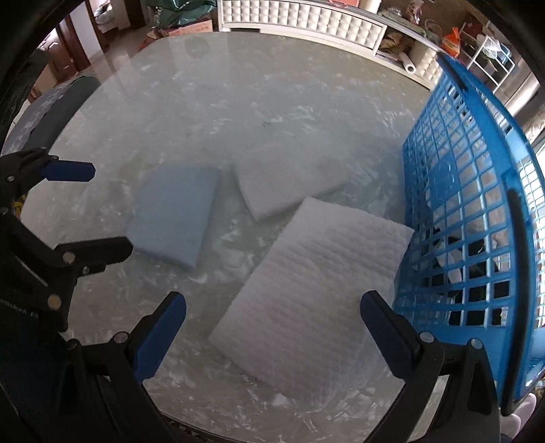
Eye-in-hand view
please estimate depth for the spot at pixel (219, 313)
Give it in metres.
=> About 0.129 metres from the camera.
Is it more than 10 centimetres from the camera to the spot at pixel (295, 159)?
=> Yes.
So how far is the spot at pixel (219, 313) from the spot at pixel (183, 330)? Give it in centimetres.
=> The distance is about 3.0 centimetres.
